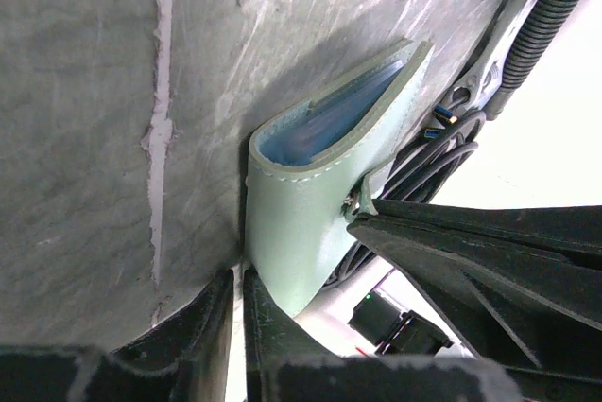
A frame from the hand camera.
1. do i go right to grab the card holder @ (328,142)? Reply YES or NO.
YES
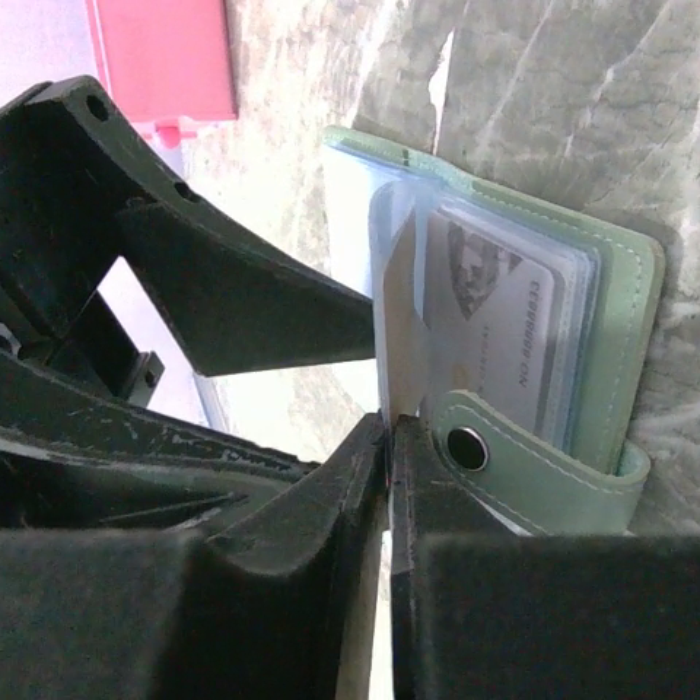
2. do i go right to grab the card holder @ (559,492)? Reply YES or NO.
YES
